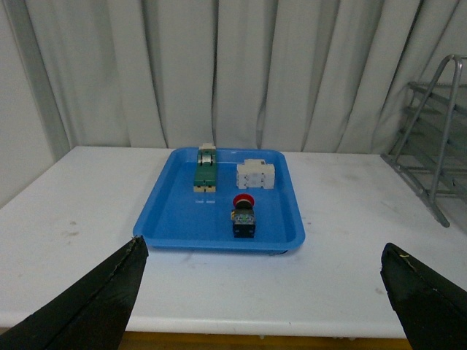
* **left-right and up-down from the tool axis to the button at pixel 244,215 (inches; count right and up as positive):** [0.4, -8.6]
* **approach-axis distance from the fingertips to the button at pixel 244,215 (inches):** 12.0
